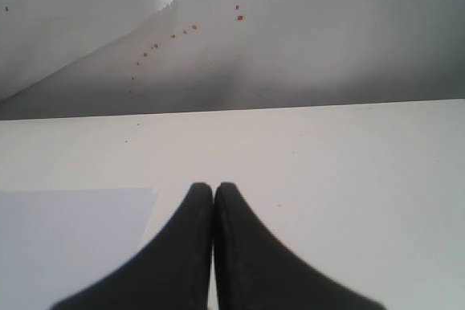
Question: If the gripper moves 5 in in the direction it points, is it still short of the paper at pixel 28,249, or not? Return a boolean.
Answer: True

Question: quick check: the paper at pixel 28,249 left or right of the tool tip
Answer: Left

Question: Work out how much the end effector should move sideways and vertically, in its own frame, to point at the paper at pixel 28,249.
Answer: 8.2 in to the left, 9.1 in down

